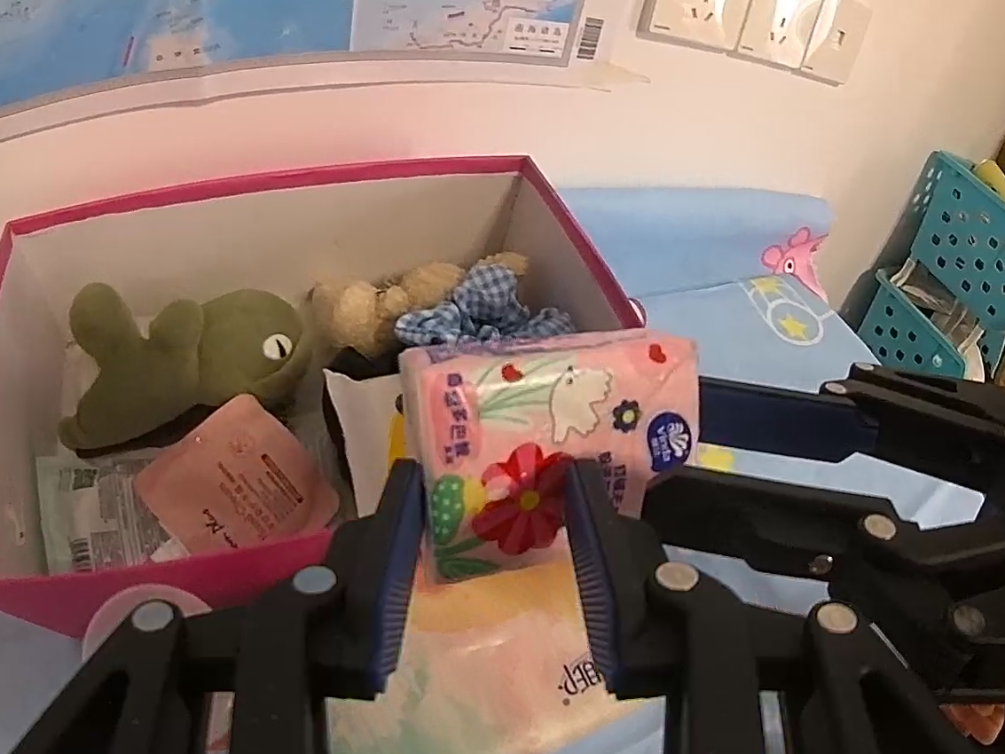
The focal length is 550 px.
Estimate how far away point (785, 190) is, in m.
0.459
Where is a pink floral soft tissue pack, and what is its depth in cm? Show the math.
Position in the image: (498, 420)
Edge pixels: (546, 339), (564, 547)
Apparent size = sqrt((564 - 546)^2 + (547 - 339)^2) = 209 px
Physical size: about 4.9 cm
Distance from the camera = focal length * physical size / apparent size = 550 * 4.9 / 209 = 12.9 cm
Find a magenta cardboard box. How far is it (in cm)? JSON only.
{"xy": [286, 231], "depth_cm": 25.4}
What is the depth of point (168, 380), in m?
0.194
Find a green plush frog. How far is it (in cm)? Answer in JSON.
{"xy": [223, 348], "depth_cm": 21.2}
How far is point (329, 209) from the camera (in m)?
0.256
